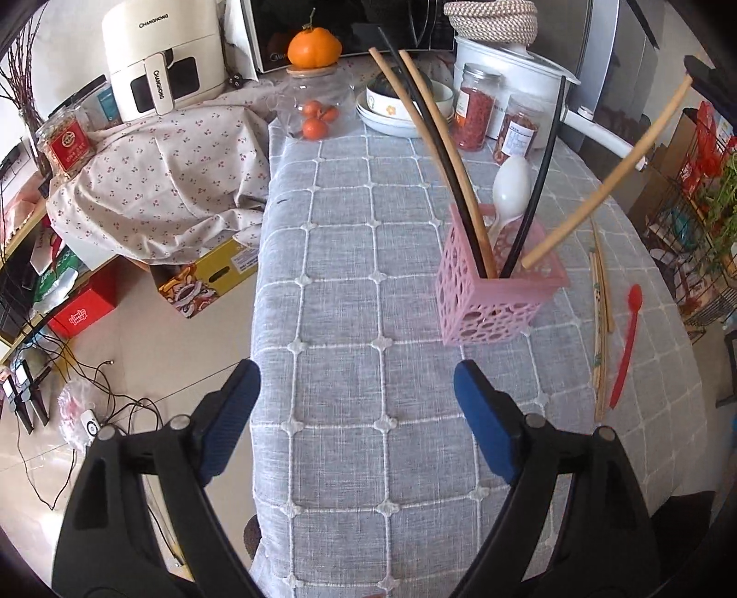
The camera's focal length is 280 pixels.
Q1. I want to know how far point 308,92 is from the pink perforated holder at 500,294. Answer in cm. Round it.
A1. Straight line: 41 centimeters.

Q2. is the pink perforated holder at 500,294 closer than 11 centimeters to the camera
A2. No.

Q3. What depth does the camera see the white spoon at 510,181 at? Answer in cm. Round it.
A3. Looks like 17 centimeters.

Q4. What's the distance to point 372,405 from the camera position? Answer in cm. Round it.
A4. About 21 centimeters.

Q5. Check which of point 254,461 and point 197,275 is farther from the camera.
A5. point 197,275

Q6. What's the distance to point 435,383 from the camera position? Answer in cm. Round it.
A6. 22 centimeters from the camera.

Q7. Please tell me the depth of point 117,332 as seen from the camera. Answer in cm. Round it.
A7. 59 centimeters from the camera.

